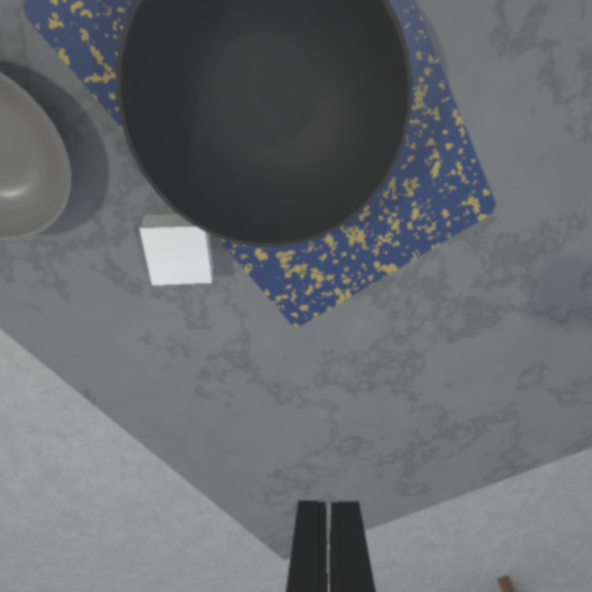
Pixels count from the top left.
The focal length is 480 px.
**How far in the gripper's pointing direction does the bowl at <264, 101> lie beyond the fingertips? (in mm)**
Still 326 mm.

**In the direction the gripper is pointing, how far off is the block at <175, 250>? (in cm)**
That'd be 31 cm.

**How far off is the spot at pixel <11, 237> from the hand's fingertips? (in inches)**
15 in away.

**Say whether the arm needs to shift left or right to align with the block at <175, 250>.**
Confirmed: left.

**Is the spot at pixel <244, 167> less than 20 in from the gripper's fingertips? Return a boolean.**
True

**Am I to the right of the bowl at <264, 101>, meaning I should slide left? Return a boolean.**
True

